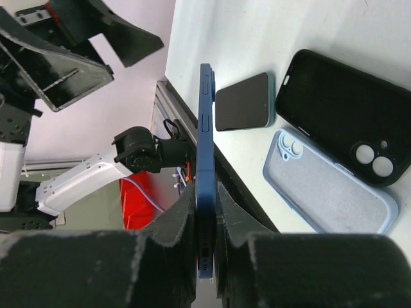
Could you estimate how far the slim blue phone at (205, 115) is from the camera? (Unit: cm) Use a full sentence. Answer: In this image, the depth of the slim blue phone at (205, 115) is roughly 13.5 cm.
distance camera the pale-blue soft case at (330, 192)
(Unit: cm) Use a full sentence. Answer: The z-distance from the camera to the pale-blue soft case at (330, 192) is 24.8 cm.
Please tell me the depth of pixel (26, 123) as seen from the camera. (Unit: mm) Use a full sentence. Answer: Pixel (26, 123) sits 360 mm from the camera.
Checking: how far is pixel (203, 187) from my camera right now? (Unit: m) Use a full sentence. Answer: Along the camera's viewing axis, pixel (203, 187) is 0.100 m out.
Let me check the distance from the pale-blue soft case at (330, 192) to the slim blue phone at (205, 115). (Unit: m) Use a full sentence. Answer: The vector from the pale-blue soft case at (330, 192) to the slim blue phone at (205, 115) has a length of 0.177 m.
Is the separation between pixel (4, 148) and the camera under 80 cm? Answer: yes
